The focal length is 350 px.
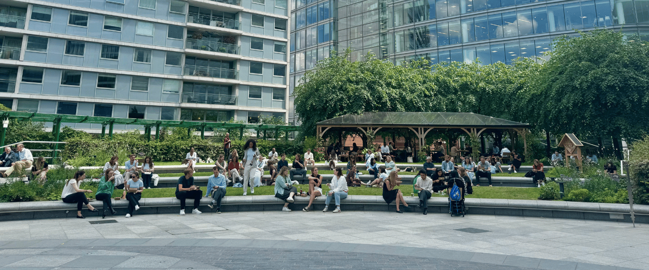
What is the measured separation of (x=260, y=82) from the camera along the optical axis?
1548 inches

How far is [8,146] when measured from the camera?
13891 millimetres

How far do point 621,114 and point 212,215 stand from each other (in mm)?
23280

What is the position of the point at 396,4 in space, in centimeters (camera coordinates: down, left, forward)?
(-1674, -925, 4475)

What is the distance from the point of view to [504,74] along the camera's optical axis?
30984 mm

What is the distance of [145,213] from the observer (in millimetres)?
10023

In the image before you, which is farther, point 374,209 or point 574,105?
point 574,105

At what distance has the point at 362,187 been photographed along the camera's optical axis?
13898 millimetres

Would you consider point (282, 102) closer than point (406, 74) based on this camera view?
No

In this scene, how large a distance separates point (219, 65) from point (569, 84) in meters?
32.0

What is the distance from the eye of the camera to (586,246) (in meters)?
6.29

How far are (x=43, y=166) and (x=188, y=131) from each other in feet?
52.7

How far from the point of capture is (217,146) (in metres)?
25.2

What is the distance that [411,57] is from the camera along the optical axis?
1699 inches

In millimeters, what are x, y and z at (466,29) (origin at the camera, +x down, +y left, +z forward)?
(-12003, -16081, 39594)

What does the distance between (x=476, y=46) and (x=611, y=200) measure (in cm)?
3250

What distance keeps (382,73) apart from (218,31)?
19470 mm

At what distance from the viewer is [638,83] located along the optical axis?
19344 mm

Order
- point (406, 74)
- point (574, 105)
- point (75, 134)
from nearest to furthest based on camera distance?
1. point (574, 105)
2. point (75, 134)
3. point (406, 74)

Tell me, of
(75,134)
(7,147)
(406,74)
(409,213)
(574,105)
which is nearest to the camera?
(409,213)

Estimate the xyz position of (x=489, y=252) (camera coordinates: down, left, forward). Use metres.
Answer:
(1.97, -2.78, 5.89)

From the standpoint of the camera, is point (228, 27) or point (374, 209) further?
point (228, 27)

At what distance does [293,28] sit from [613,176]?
165ft
